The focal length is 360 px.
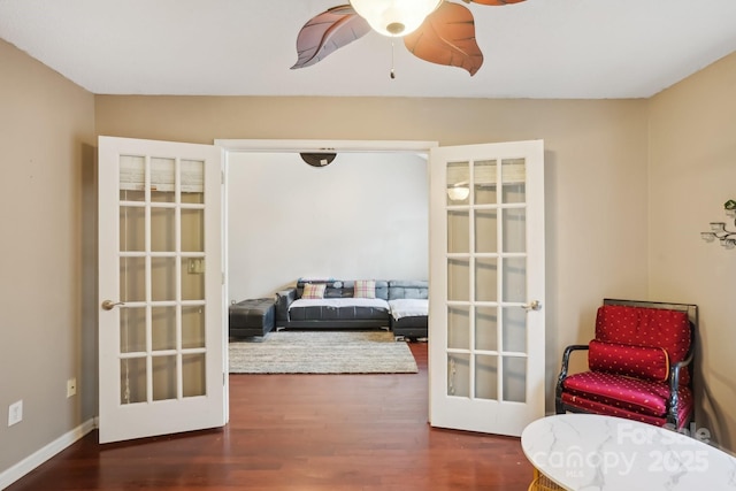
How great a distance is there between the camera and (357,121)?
8.77 ft

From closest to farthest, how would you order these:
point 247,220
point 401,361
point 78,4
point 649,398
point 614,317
point 78,4 < point 649,398 < point 614,317 < point 401,361 < point 247,220

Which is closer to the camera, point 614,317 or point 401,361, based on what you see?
point 614,317

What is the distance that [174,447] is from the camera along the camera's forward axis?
233 cm

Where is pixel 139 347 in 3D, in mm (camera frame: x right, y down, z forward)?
(-1588, 712, 2488)

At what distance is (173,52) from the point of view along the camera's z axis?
2.07 m

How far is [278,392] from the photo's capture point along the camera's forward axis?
3256mm

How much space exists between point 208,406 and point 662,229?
137 inches

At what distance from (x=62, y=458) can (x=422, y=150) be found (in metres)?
3.11

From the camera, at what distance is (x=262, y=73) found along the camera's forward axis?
7.60 ft

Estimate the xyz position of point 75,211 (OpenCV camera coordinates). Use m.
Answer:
(-1.99, -0.23, 2.43)

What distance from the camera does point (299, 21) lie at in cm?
181

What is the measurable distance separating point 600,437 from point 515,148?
178 centimetres

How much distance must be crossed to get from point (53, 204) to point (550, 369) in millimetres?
3581

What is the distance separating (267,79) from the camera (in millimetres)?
2408

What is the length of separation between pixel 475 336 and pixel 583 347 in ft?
2.33

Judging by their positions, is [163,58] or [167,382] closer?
[163,58]

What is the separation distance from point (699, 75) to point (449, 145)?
5.24 feet

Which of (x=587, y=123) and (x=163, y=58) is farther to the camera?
(x=587, y=123)

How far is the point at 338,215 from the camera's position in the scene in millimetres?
6980

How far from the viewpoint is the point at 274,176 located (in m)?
6.93

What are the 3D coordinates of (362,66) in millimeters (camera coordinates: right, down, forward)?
(-32, -1119, 2230)

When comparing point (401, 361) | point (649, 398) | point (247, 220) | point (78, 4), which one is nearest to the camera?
point (78, 4)
